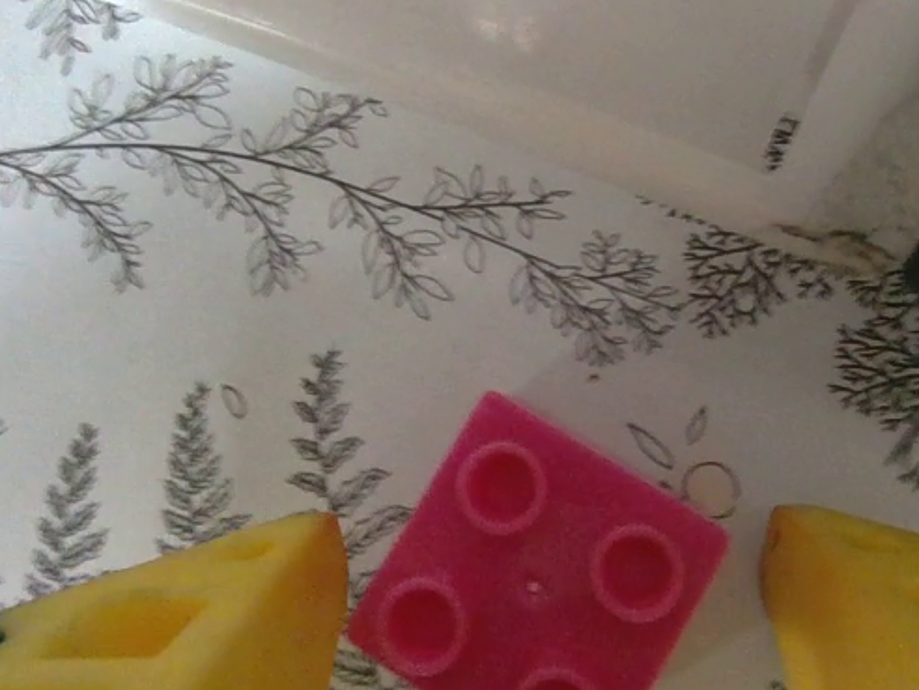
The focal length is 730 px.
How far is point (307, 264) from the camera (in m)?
0.108
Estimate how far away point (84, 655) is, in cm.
6.5
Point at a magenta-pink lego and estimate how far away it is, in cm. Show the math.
Location: (540, 580)
Edges: (414, 516), (664, 666)
Size in the image = √((664 − 414)² + (666 − 516)²) = 292 px
Real size ≈ 3.0 cm
Depth = focal length × real size ÷ size in the image = 730 × 3.0 ÷ 292 = 7.5 cm
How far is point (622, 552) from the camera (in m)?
0.076
